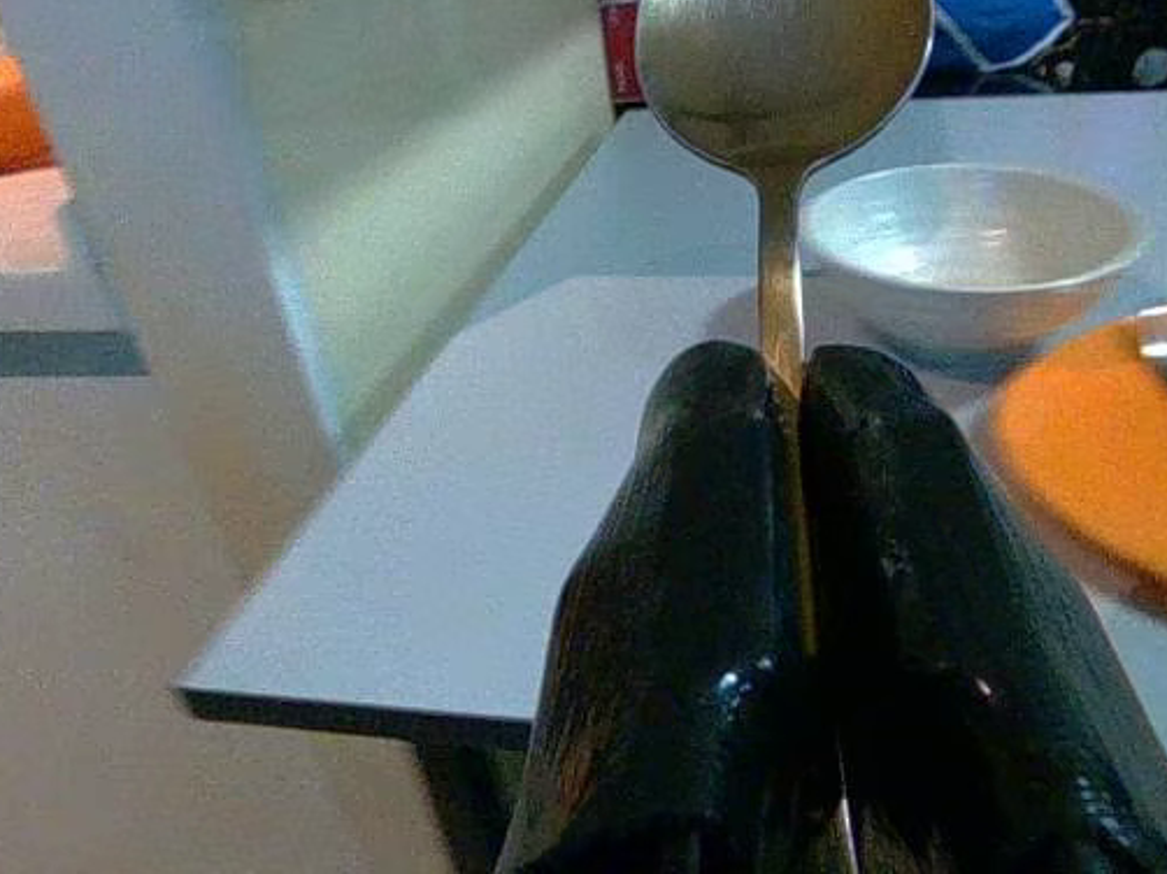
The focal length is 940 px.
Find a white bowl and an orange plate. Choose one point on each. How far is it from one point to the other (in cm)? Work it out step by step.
White bowl: at (949, 256), depth ~ 50.9 cm
Orange plate: at (1156, 477), depth ~ 36.7 cm
Gap in the image plane ~ 10.5 cm
Depth gap = 50.9 - 36.7 = 14.2 cm
Straight-line distance = sqrt(gap in the image plane**2 + depth gap**2) = sqrt(10.5**2 + 14.2**2) = 17.7 cm
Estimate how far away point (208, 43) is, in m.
0.384
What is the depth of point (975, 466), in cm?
7.3
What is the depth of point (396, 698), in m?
0.309
